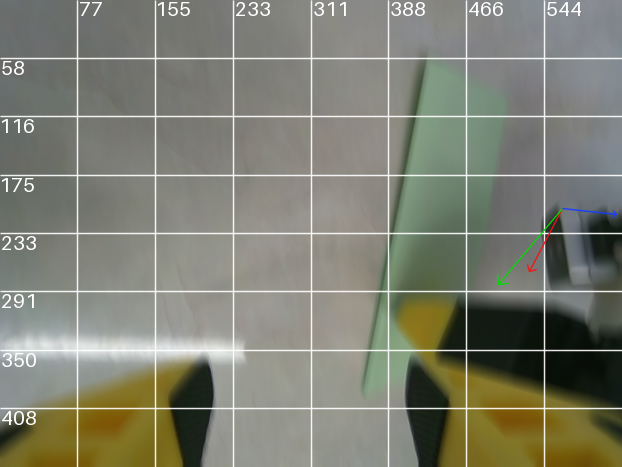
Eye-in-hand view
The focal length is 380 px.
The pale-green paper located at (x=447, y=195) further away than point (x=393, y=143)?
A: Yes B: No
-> A
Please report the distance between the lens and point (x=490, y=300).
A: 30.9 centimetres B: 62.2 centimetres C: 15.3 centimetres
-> A
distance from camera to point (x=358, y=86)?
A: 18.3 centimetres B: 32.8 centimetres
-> A
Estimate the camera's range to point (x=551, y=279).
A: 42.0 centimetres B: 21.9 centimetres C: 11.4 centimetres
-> B
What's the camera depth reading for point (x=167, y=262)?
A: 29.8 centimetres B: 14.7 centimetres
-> B
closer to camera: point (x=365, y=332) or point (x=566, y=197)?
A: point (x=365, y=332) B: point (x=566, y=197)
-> A
